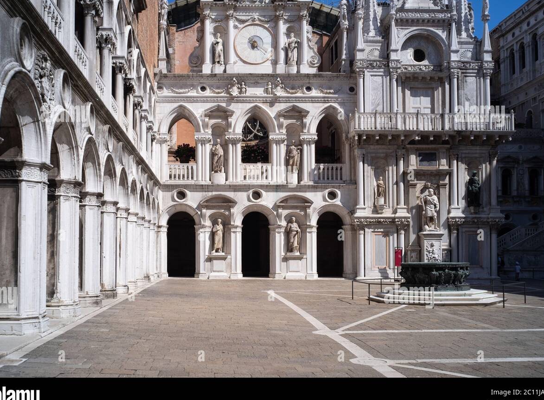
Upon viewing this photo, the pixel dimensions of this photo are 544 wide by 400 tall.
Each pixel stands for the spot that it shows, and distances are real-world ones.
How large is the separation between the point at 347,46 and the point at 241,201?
1045 cm

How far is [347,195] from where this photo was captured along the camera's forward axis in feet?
113

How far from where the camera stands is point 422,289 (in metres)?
19.8

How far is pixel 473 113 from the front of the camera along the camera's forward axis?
34513 mm

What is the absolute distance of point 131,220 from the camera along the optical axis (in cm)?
2374

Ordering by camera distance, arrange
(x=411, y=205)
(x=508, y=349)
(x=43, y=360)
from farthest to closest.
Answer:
(x=411, y=205) > (x=508, y=349) > (x=43, y=360)

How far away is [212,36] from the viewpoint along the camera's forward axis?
3524 centimetres

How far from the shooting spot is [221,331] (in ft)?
42.9

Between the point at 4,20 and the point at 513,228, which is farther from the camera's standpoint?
the point at 513,228

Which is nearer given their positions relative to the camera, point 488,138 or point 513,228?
point 488,138

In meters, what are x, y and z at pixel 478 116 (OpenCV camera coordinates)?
(10.84, -4.42, 34.36)

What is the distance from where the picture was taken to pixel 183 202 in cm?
3381

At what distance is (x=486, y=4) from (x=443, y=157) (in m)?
9.00

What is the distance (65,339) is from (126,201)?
10.7 meters

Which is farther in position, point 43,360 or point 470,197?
point 470,197

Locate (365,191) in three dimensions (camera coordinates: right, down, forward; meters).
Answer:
(4.84, -0.42, 33.78)

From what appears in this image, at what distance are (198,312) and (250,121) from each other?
89.7 ft

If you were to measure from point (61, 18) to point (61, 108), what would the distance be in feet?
6.90

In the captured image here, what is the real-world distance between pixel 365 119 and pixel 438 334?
70.8 ft

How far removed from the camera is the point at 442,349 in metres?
11.2

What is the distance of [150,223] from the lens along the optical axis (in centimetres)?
2972

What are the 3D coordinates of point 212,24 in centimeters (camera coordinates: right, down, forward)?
(-320, -952, 3536)

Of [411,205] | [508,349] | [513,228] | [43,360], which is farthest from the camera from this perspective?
[513,228]
